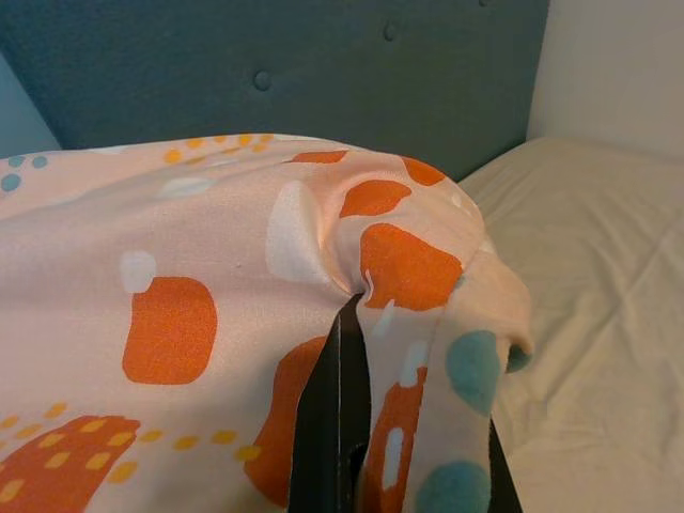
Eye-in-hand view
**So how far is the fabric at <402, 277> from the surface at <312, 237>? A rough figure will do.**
4 centimetres

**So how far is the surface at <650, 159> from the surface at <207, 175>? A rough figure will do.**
93 centimetres

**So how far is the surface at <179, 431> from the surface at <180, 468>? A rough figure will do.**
1 centimetre

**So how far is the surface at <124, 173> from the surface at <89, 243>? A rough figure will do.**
3 centimetres

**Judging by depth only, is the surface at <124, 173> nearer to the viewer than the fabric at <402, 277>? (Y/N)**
N

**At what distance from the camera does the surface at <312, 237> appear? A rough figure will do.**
11 centimetres

